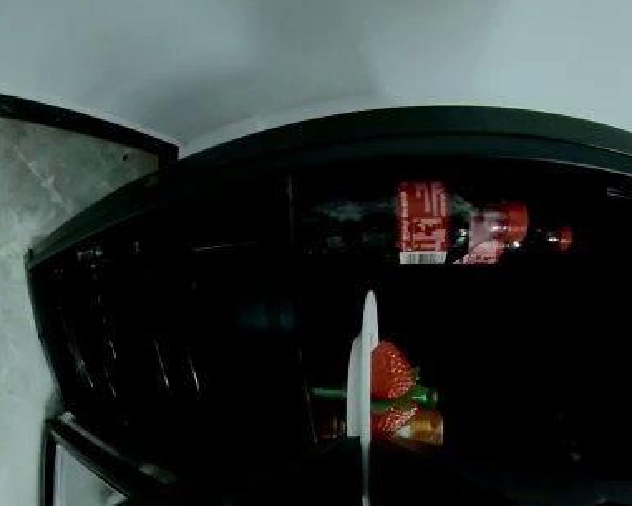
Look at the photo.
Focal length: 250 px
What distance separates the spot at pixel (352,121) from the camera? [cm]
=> Its depth is about 14.6 centimetres.
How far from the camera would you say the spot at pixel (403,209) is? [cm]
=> The camera is 14.9 centimetres from the spot at pixel (403,209).
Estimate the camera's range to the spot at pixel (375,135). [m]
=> Approximately 0.141 metres.
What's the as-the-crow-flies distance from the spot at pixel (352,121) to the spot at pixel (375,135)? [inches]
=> It comes to 0.7 inches.
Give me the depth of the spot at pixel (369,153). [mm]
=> The depth is 142 millimetres.
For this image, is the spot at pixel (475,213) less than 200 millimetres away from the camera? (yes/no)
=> Yes
